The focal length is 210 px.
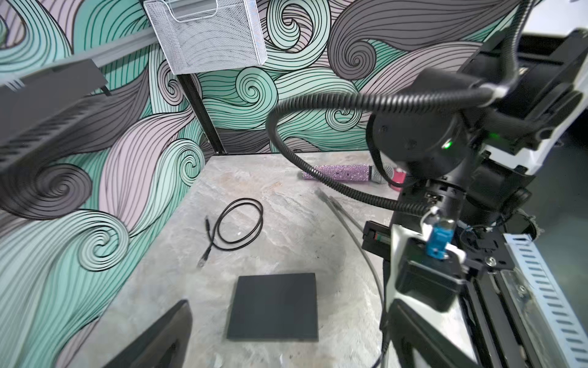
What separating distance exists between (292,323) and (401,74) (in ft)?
2.061

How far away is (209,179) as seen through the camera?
2.271 ft

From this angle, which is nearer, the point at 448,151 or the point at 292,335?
the point at 448,151

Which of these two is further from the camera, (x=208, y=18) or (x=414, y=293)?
(x=208, y=18)

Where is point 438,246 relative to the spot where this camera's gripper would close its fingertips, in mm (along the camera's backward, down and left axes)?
(-48, -14, -104)

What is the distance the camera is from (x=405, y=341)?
0.080m

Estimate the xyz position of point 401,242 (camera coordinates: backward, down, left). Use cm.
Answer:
(-16.4, 3.9, -8.9)

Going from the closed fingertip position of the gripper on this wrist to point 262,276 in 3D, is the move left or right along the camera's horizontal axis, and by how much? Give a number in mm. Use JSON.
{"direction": "left", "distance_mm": 55}

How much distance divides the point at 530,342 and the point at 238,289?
466 millimetres

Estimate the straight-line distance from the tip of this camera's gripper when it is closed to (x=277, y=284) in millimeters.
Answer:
334

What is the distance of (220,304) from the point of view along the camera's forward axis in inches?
16.61

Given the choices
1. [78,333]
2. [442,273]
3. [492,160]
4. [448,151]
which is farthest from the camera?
[78,333]

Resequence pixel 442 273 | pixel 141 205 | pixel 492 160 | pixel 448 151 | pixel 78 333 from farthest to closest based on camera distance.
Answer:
pixel 141 205, pixel 78 333, pixel 492 160, pixel 448 151, pixel 442 273

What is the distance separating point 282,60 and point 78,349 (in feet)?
2.597

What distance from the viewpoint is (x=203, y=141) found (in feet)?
2.678

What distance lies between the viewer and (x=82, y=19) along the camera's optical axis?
16.77 inches

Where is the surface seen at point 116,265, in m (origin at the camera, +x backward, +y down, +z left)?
(-0.522, 0.180, 0.439)

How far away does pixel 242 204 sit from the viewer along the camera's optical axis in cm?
59.0

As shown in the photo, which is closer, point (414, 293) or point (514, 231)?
point (414, 293)

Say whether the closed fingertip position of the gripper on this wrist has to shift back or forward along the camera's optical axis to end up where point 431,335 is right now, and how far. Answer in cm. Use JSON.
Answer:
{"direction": "back", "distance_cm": 2.5}

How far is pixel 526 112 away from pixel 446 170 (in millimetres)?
74

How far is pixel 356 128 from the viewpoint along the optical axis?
696mm

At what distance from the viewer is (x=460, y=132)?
15.7 centimetres

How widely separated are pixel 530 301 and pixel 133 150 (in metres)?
0.884

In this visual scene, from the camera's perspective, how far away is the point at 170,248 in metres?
0.538

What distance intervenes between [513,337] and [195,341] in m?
0.520

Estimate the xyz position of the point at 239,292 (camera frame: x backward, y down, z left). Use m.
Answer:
(-0.406, 0.190, 0.098)
